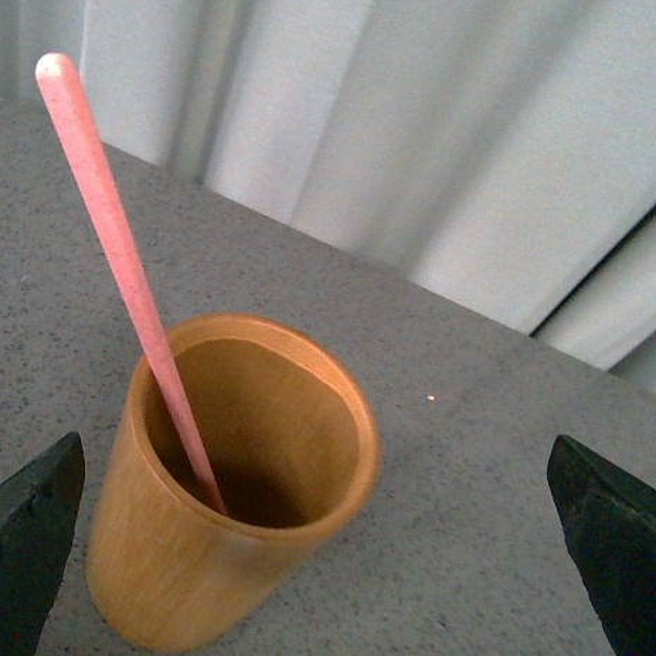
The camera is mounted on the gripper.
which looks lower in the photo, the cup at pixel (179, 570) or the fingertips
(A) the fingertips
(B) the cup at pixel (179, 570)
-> B
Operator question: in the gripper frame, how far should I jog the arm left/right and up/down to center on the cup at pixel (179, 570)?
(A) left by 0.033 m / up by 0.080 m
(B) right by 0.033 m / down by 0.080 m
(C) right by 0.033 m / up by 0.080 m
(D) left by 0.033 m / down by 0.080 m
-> D
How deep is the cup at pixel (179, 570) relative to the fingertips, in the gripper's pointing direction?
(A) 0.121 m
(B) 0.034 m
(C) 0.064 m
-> B
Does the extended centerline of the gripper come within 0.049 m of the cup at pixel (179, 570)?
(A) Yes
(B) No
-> B
